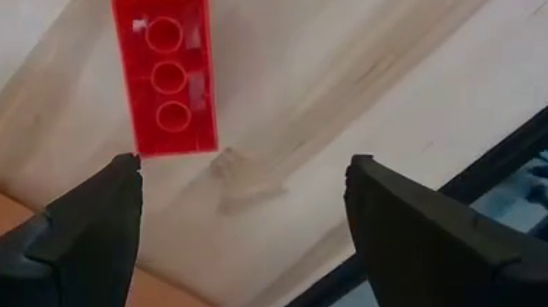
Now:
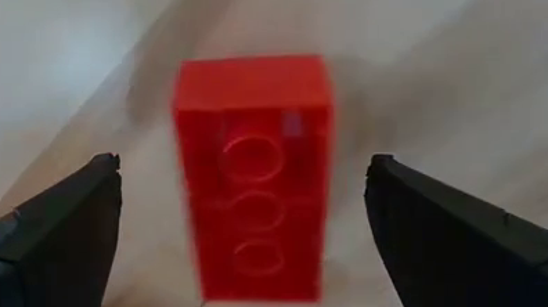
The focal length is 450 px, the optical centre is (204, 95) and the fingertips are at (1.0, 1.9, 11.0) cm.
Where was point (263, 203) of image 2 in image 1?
[173, 70]
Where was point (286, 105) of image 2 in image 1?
out of view
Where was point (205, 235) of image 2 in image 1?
[137, 99]
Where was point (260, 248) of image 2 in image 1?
[174, 107]
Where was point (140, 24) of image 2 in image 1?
out of view
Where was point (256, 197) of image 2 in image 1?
[168, 64]
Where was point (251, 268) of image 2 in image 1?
[169, 125]
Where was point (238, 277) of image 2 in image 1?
[161, 133]
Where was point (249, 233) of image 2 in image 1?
[166, 95]
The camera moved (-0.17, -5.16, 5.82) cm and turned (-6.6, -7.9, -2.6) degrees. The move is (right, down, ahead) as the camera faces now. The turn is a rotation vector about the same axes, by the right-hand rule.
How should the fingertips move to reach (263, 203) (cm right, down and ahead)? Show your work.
Same point in image 1: (173, 70)
Lens distortion: small
With the camera's turn undone = (173, 70) rotated by (6.6, 7.9, 2.6) degrees = (238, 17)
Shift in y = 17 - 203 = -186 px
Pixels from centre = 17 - 95 = -78 px
Depth = (focal length · move down - pixels from centre · move ahead) / shift = (450 · (-5.16) - (-78) · 5.82) / (-186) = (-2322 - (-453.96)) / (-186) = -1868.04 / (-186) = 10.0 cm
Right of the camera = (x - centre x) · depth / focal length = (263 - 204) · 10.0 / 450 = 1.3 cm
Down from the camera = (y - centre y) · depth / focal length = (203 - 95) · 10.0 / 450 = 2.4 cm
Offset = (right, down, depth) - fingertips = (1.3, 2.4, 10.0) - (1.0, 1.9, 11.0) = (0.3, 0.5, -1.0) cm
Between the fingers? yes
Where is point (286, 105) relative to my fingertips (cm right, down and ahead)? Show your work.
Same point in image 1: out of view, so can't triangulate
Depth ≈ 8.6 cm
Right of the camera = (x - centre x) · depth / focal length = (286 - 204) · 8.6 / 450 = 1.6 cm
Down from the camera = (y - centre y) · depth / focal length = (105 - 95) · 8.6 / 450 = 0.2 cm
Offset = (right, down, depth) - fingertips = (1.6, 0.2, 8.6) - (1.0, 1.9, 11.0) = (0.6, -1.7, -2.4) cm
Between the fingers? no
